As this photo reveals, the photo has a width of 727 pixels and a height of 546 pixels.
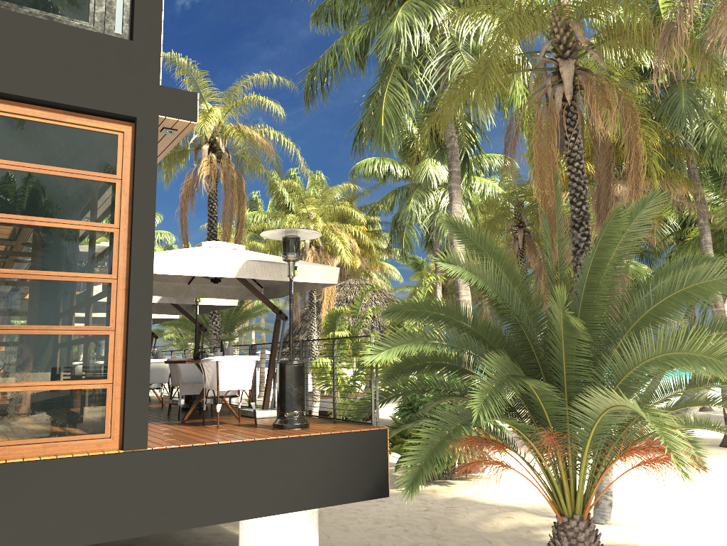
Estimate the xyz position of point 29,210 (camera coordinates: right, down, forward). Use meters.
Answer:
(-2.78, -0.42, 5.23)

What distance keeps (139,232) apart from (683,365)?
17.4 ft

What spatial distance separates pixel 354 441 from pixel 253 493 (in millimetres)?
1170

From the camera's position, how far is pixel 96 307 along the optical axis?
213 inches

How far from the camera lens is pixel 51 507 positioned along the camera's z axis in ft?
16.2

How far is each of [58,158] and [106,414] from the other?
2.22 meters

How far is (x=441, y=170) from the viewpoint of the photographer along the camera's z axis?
99.1 feet

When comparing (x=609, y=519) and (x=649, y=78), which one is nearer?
(x=609, y=519)

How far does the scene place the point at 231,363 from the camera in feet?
23.1

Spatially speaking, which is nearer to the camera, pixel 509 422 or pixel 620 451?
pixel 509 422

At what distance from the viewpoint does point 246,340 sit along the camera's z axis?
25169mm

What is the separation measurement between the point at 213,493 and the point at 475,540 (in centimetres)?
452

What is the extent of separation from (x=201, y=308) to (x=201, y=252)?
17.3ft

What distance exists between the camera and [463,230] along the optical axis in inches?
322

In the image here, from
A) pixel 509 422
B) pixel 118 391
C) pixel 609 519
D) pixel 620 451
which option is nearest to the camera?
pixel 118 391

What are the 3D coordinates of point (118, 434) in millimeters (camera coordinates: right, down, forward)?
(-2074, 1472, 5339)

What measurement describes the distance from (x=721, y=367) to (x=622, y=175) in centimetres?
1666

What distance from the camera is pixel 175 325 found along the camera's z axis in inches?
932

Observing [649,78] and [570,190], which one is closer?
[570,190]

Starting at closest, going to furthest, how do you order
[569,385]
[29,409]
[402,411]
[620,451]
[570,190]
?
[29,409]
[569,385]
[620,451]
[570,190]
[402,411]

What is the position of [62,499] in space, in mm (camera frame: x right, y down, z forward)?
(-2390, 1889, 4992)

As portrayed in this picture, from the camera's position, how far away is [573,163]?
10.2 m

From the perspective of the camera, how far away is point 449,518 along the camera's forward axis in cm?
977
